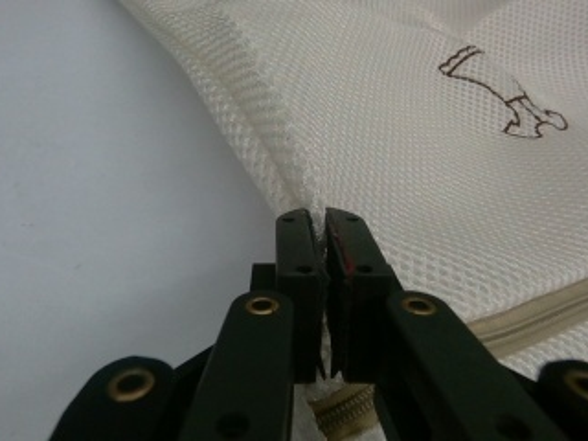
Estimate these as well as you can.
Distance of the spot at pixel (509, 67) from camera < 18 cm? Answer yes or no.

No

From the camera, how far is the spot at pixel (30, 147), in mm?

199 mm

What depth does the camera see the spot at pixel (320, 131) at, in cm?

19.8 cm

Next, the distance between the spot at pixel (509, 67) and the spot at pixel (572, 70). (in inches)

1.5 in

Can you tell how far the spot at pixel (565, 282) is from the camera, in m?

0.174 m

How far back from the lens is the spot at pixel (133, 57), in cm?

24.3 cm

